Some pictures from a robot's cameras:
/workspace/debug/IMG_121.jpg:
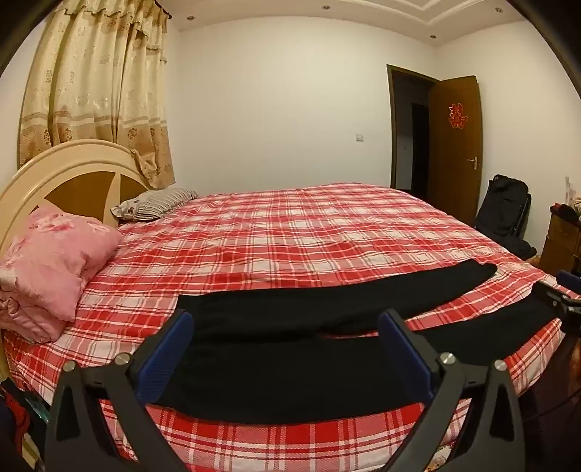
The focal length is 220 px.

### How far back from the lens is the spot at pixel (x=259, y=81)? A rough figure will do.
192 cm

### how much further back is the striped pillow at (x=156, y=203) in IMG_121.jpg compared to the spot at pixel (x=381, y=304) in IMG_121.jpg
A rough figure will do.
73 cm

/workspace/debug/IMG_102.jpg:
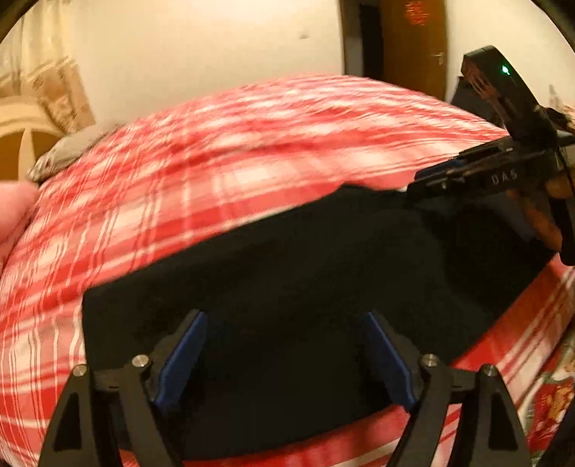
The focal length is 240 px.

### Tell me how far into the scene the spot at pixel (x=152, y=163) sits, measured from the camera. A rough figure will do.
37 cm

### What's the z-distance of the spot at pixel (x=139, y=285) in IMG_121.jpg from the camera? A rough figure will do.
51 cm

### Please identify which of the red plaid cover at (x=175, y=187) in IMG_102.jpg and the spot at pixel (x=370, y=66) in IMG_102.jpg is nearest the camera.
the red plaid cover at (x=175, y=187) in IMG_102.jpg

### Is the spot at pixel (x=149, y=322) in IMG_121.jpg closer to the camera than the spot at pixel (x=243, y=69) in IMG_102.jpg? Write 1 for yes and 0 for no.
1

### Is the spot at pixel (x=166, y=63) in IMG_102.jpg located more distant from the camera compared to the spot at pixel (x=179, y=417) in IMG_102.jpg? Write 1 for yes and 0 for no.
1

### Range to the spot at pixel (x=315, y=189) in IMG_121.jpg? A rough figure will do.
158 cm

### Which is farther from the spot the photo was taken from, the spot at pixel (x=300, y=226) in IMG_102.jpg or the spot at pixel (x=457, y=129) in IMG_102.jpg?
the spot at pixel (x=457, y=129) in IMG_102.jpg

